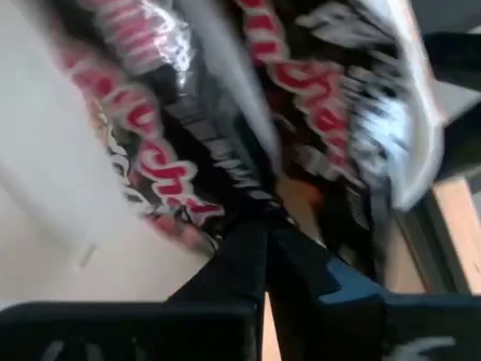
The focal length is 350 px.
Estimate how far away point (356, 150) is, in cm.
9.2
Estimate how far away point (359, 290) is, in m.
0.061
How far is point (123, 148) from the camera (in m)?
0.102
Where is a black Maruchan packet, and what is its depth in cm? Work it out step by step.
Location: (326, 54)
Edge pixels: (281, 132), (406, 82)
Apparent size = √((406 − 281)² + (132 − 82)²) = 135 px
Real size ≈ 3.3 cm
Distance = focal length × real size / apparent size = 350 × 3.3 / 135 = 8.6 cm
